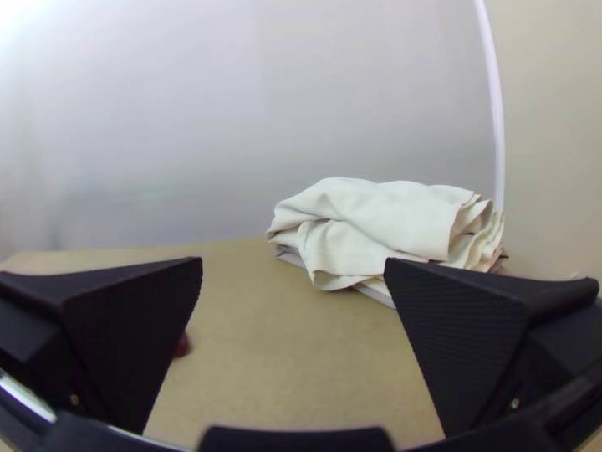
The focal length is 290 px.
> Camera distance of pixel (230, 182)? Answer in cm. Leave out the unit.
62.9
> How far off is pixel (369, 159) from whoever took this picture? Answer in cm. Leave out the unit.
62.1
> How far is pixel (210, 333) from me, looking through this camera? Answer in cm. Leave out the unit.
30.2
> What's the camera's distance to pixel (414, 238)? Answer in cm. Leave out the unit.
26.1
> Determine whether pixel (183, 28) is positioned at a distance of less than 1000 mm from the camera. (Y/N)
Y.
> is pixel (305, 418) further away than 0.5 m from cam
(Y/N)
N.
